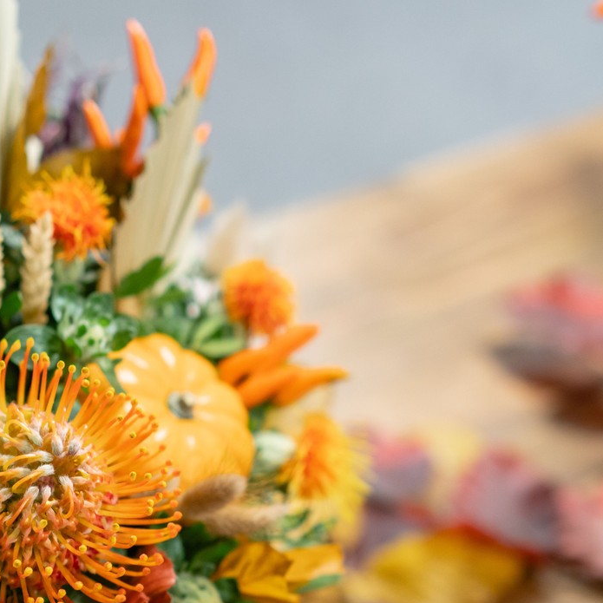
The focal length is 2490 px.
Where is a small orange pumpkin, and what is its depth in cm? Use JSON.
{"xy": [186, 408], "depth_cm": 90.1}
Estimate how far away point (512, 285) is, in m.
1.393
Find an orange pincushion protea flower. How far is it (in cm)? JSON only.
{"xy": [40, 488], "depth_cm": 82.7}
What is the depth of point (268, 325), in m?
0.951
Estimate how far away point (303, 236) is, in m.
1.425
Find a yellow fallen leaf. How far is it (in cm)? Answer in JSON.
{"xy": [436, 578], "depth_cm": 119.1}
